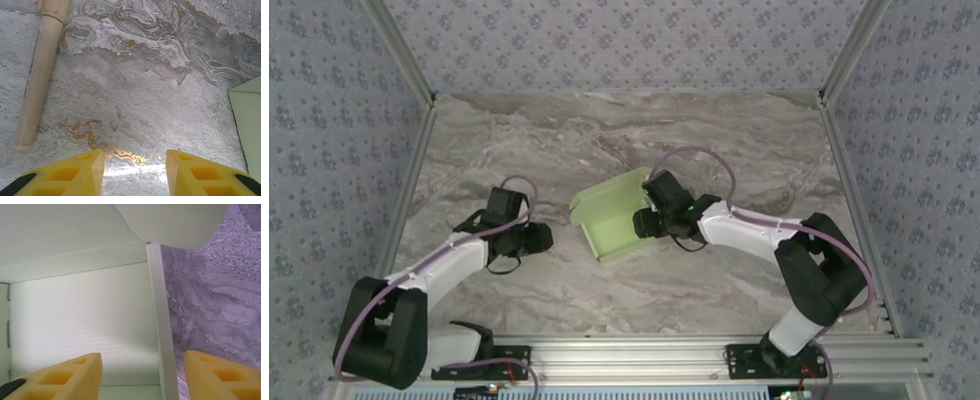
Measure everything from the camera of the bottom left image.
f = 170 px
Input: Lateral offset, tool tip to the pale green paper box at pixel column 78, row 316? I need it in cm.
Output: Left by 6 cm
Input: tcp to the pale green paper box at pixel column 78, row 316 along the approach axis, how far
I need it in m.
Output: 0.06 m
